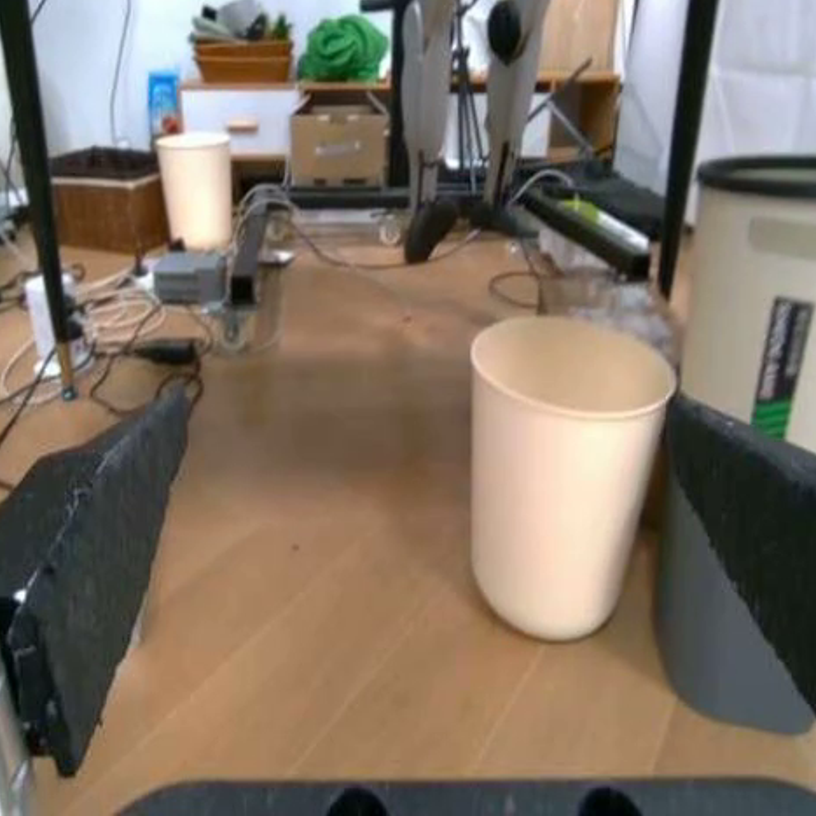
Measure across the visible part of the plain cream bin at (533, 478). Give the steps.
Actual size ≈ 18.9 cm
Endpoints: (472, 478), (647, 478)
Size in the image = 647 − 472 = 175 px
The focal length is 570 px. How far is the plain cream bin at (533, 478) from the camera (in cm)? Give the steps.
Depth = focal length × actual size ÷ size in the image = 570 × 18.9 ÷ 175 = 61.6 cm
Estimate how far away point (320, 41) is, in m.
2.22
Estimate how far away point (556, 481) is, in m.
0.60
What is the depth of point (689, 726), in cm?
61.2
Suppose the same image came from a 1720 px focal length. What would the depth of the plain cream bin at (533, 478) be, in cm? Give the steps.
Depth = focal length × actual size ÷ size in the image = 1720 × 18.9 ÷ 175 = 185.8 cm
